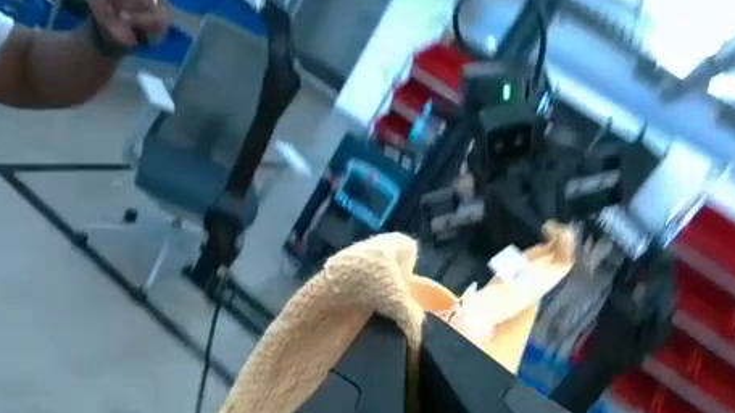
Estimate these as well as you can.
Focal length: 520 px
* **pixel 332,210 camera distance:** 9 feet.
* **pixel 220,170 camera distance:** 8 feet.
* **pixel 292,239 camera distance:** 9 feet.
